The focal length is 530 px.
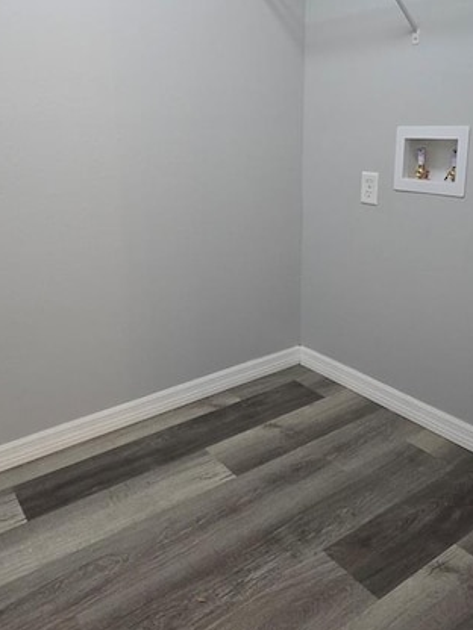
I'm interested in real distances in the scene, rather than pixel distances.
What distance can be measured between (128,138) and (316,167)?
87cm

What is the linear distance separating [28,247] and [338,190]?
1.27m

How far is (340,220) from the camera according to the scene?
2234mm

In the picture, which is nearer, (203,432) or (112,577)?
(112,577)

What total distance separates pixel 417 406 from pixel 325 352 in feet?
1.53

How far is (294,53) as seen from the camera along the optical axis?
2.11 metres

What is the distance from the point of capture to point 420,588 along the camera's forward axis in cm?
151

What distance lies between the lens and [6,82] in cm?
146

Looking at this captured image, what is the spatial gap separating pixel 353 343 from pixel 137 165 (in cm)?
118

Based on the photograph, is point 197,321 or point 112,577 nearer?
point 112,577

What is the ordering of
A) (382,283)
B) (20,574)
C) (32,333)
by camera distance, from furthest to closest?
(382,283)
(32,333)
(20,574)

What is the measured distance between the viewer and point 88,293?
6.09ft

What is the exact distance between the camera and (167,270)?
203 centimetres

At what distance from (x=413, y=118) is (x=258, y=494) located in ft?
4.50

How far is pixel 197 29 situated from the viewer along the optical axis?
1.80 m

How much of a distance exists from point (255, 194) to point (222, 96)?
0.43 metres

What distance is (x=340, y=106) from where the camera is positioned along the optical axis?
2.08 meters

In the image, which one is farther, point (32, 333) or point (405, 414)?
point (405, 414)

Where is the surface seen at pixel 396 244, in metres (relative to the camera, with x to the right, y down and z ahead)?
(0.59, -0.29, 2.07)

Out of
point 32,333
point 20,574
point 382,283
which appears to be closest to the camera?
point 20,574

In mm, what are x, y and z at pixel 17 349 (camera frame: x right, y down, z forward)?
(-746, 104, 1758)

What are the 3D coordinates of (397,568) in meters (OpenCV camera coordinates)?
(0.40, 0.63, 1.55)

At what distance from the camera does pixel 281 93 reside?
83.6 inches
